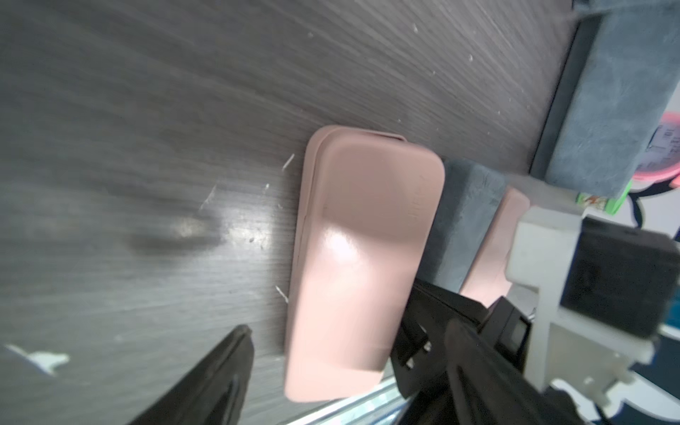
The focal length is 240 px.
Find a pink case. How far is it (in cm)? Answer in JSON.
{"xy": [372, 177], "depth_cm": 10.3}
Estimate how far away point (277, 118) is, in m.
0.12
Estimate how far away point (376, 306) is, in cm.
13.0
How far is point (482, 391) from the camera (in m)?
0.07
